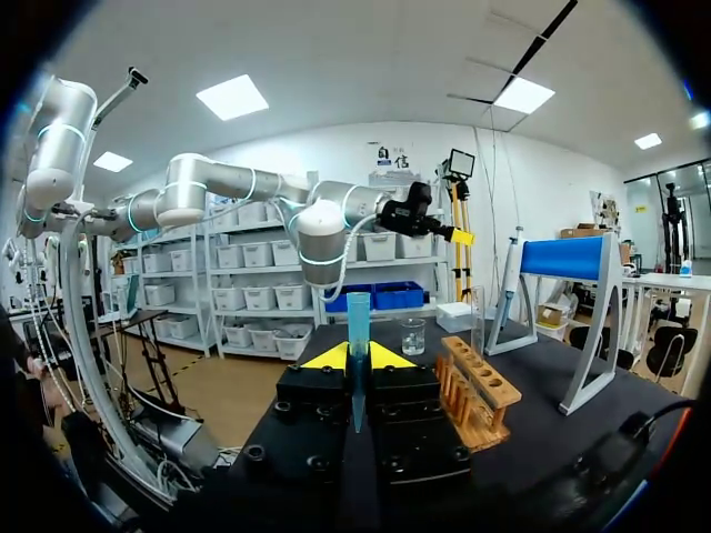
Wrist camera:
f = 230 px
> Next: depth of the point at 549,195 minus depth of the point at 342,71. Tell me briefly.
0.88 m behind.
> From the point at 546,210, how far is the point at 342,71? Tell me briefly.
Roughly 3.11 m.
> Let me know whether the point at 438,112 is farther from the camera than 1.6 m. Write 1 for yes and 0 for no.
1
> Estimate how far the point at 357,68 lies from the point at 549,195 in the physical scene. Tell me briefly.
I'd say 3.04 m.
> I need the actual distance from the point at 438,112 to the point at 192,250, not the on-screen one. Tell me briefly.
Approximately 3.17 m.
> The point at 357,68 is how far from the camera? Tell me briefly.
The depth is 1.59 m.
